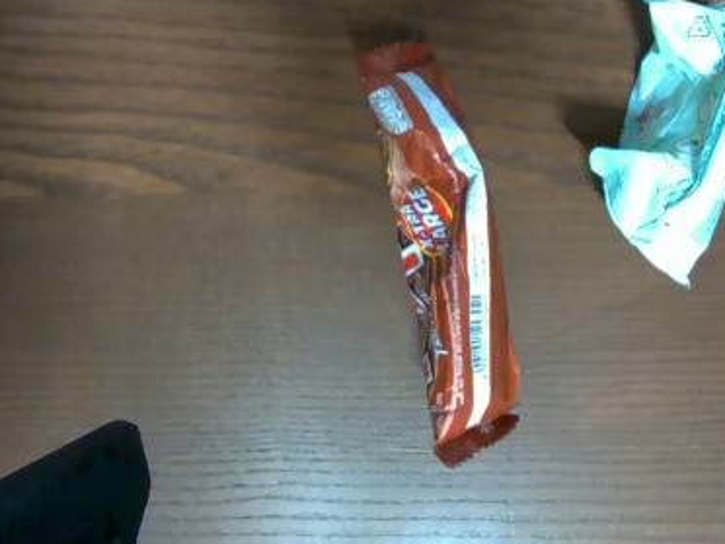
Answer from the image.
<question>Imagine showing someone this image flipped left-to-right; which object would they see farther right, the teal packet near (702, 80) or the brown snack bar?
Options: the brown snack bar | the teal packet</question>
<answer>the brown snack bar</answer>
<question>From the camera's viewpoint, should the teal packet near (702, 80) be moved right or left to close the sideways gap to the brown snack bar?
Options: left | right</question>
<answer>left</answer>
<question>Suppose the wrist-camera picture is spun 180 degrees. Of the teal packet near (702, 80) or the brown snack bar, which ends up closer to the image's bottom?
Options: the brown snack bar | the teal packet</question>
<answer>the teal packet</answer>
